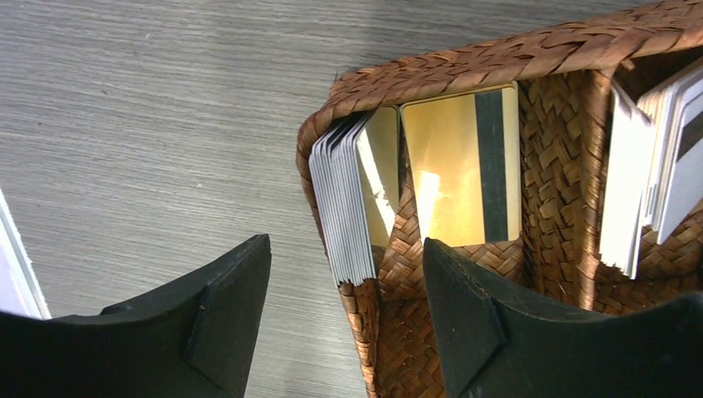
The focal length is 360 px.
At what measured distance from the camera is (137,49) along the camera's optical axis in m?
0.187

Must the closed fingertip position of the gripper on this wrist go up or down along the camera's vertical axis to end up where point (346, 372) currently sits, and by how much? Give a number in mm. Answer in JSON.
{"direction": "down", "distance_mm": 118}

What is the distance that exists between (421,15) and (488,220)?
0.112m

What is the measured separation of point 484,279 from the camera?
0.095m

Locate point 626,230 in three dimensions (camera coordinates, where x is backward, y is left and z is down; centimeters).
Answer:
(-12.0, -9.3, 1.0)

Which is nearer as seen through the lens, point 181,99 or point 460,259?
point 460,259

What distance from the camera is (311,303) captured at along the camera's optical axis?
254mm

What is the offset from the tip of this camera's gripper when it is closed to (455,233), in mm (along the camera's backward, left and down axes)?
(-55, -63, 1)

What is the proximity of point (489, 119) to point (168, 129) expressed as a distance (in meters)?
0.176

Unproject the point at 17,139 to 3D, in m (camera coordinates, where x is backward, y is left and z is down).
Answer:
(-0.222, 0.209, -0.038)

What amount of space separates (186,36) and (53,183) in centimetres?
14.4

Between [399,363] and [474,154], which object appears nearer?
[474,154]

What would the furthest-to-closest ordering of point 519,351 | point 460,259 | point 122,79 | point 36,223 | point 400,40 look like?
point 36,223
point 122,79
point 400,40
point 460,259
point 519,351

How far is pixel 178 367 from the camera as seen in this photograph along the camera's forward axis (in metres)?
0.071

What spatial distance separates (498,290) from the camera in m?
0.088

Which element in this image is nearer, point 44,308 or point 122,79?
point 122,79

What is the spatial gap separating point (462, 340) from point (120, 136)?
0.217m

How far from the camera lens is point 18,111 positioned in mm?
213

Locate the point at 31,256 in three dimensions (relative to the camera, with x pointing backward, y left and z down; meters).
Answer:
(-0.268, 0.242, 0.043)

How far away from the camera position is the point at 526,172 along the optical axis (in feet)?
0.606

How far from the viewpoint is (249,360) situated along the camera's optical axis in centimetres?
12.1

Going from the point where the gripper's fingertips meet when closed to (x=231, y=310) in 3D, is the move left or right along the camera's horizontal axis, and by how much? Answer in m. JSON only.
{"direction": "left", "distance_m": 0.031}

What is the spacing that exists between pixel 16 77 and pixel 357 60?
0.643 ft

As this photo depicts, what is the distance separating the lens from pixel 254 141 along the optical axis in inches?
7.99

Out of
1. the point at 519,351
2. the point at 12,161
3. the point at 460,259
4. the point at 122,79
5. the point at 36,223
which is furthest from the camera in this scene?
the point at 36,223

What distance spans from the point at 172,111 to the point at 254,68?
56mm

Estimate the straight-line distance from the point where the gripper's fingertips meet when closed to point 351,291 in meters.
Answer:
0.022
